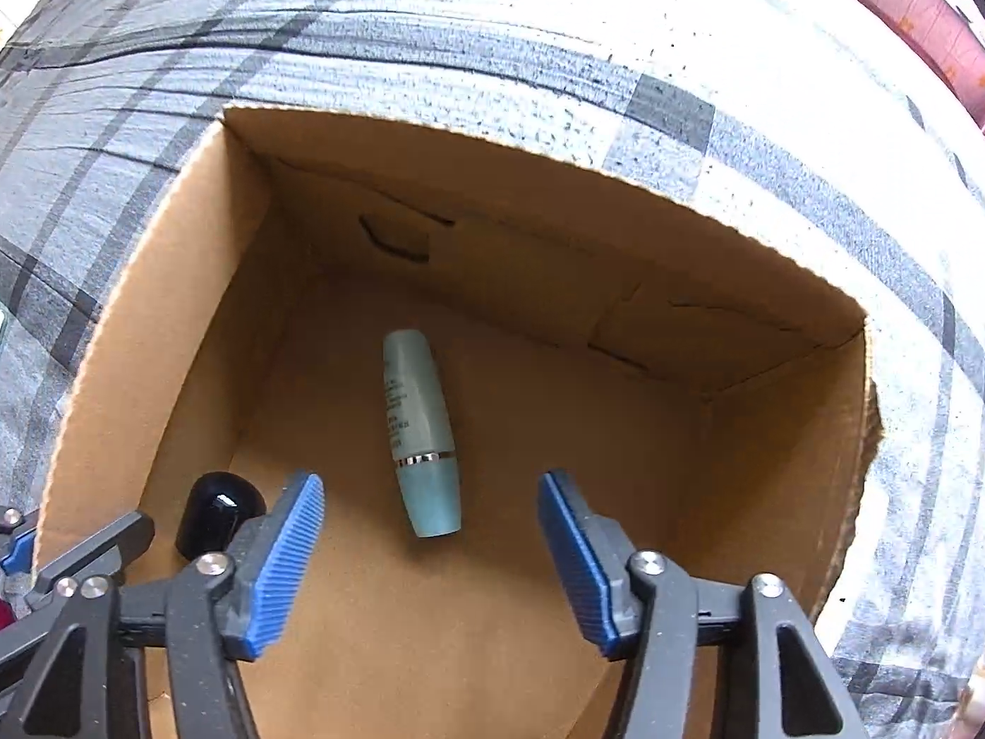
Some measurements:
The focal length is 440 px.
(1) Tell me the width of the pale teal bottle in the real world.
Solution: 2.5 centimeters
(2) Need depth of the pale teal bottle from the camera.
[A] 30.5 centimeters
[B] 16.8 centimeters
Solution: B
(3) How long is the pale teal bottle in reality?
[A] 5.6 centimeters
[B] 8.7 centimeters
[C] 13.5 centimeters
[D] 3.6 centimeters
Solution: B
